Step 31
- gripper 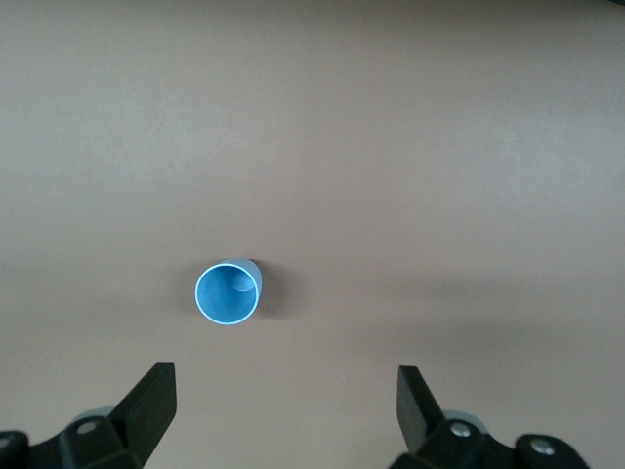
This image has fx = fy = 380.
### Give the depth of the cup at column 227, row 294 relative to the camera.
54.3 centimetres.

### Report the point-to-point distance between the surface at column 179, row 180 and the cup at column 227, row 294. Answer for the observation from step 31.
About 18.1 centimetres.

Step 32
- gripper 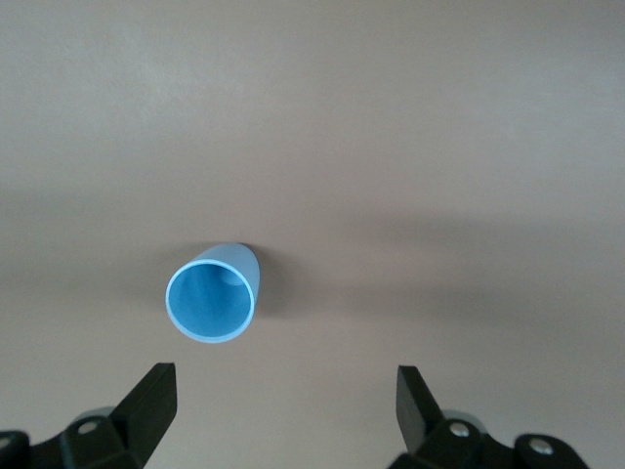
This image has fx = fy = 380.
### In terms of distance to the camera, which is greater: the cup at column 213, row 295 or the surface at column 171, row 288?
The cup at column 213, row 295 lies farther out.

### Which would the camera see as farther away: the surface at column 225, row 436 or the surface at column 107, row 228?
The farther one is the surface at column 225, row 436.

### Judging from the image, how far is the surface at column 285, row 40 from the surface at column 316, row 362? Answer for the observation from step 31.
roughly 47.5 centimetres

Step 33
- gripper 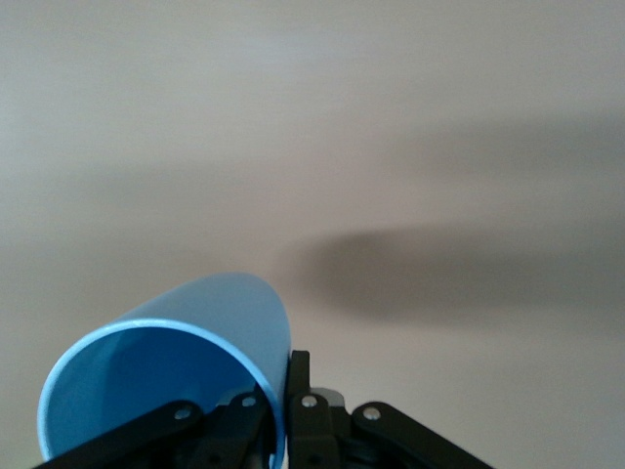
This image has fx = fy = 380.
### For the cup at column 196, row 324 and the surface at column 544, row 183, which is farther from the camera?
The surface at column 544, row 183 is further.

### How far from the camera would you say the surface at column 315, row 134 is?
24.9 centimetres.

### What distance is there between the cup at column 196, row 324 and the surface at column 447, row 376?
~23.8 centimetres

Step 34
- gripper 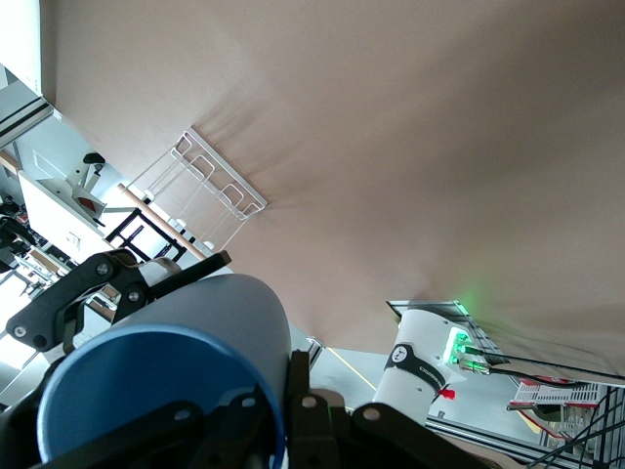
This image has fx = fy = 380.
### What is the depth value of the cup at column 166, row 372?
The camera is 17.6 centimetres from the cup at column 166, row 372.

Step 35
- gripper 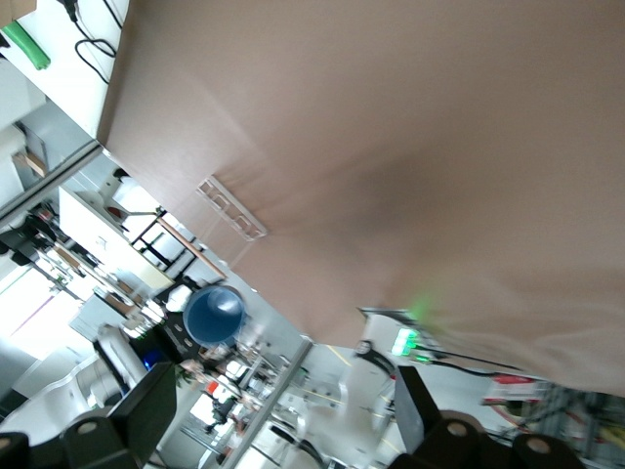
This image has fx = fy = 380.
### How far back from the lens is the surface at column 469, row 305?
Roughly 85.6 centimetres from the viewpoint.

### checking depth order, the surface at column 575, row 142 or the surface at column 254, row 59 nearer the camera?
The surface at column 575, row 142 is closer.

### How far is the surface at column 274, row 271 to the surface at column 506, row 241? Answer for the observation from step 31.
34.7 centimetres or so.

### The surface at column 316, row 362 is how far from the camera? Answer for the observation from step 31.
58.2 centimetres, roughly.

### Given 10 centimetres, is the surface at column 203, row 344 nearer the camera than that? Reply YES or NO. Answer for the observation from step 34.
NO

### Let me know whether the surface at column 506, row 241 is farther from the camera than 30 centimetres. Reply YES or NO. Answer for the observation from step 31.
YES

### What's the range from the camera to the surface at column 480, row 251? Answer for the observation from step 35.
Roughly 70.6 centimetres from the viewpoint.

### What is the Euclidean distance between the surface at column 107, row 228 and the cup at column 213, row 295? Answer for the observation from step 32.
About 14.4 centimetres, straight-line.

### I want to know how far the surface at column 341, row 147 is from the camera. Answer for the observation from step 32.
39.7 centimetres or so.

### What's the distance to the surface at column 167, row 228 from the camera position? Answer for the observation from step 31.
About 56.0 centimetres.

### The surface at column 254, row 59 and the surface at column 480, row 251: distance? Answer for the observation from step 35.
Approximately 53.4 centimetres.

